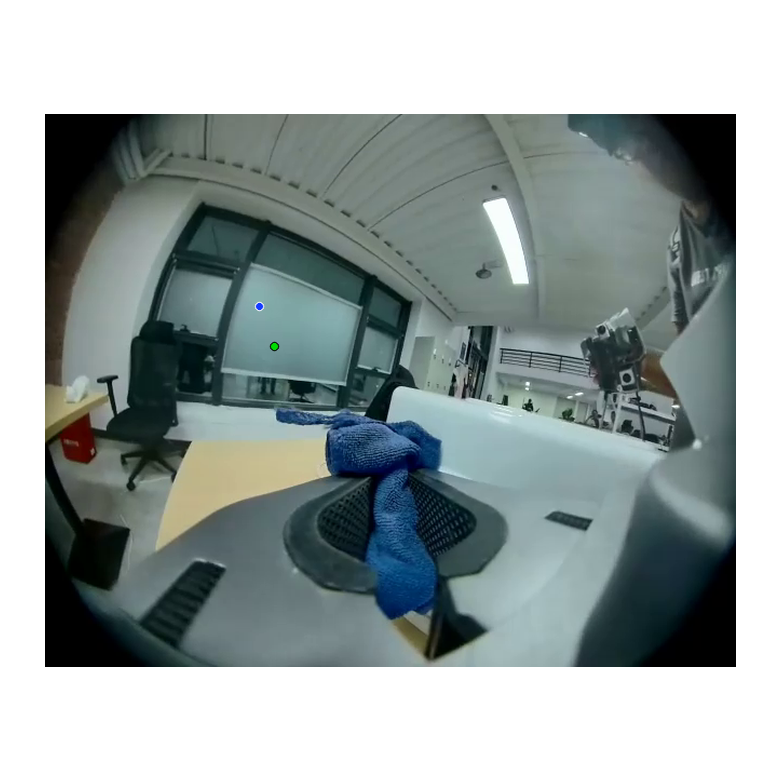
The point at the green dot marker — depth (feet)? 5.8
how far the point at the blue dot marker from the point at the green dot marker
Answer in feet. 1.7
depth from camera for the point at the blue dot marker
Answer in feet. 5.0
